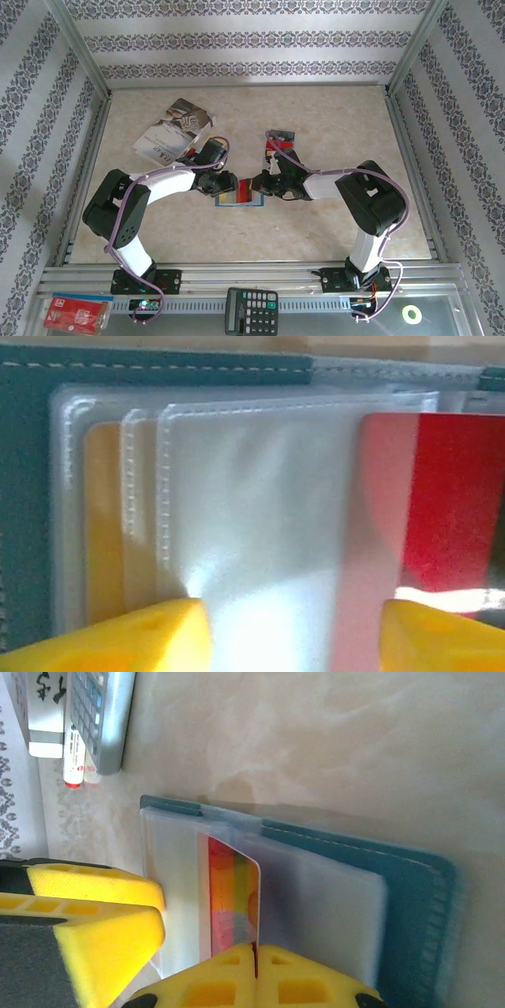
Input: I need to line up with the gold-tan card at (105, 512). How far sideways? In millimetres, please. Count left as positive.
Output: 30
